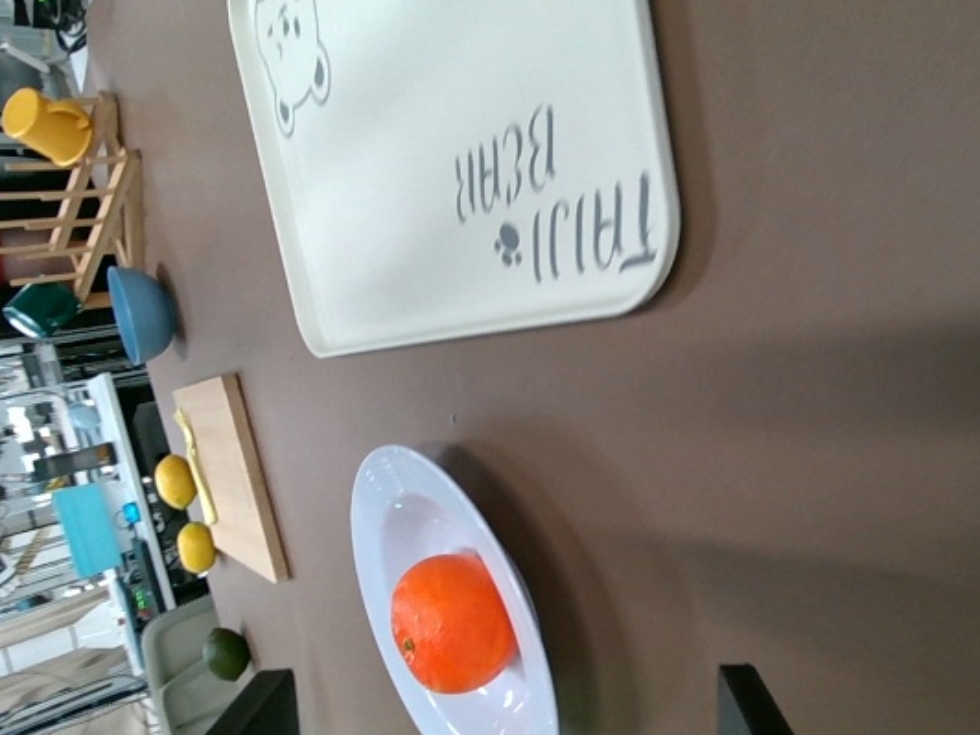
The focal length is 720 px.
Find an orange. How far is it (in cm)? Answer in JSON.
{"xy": [452, 623], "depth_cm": 36.3}
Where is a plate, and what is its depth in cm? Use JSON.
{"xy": [382, 507], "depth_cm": 44.4}
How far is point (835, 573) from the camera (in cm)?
22.9
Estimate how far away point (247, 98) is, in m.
0.51
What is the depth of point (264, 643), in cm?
103.1
